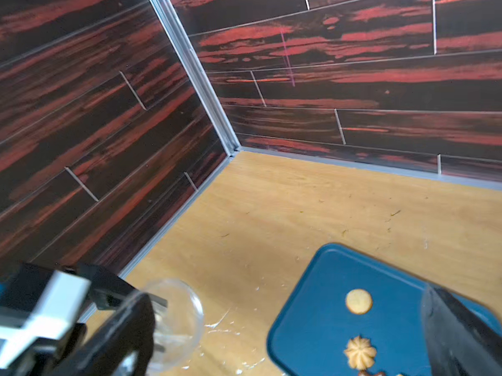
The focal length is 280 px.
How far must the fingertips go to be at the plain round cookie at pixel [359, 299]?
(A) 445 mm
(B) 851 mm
(A)
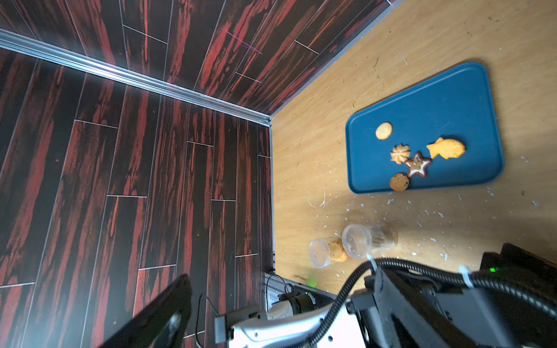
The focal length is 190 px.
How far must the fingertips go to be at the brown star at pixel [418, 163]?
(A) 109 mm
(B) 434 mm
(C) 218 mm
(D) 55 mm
(B)
